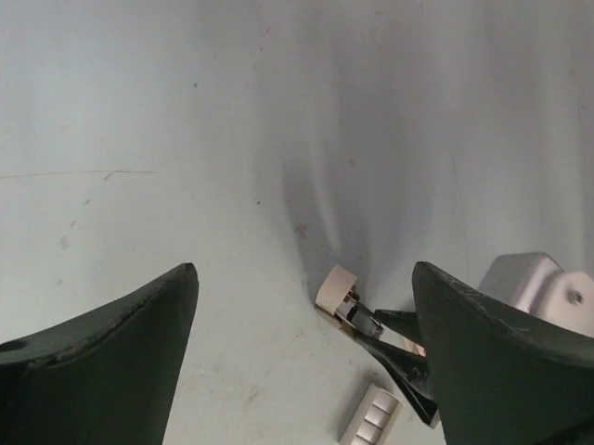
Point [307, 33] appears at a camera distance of 0.31 metres.
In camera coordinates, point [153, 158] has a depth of 0.26 metres.
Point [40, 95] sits 0.24 metres from the camera.
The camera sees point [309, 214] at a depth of 0.31 metres.
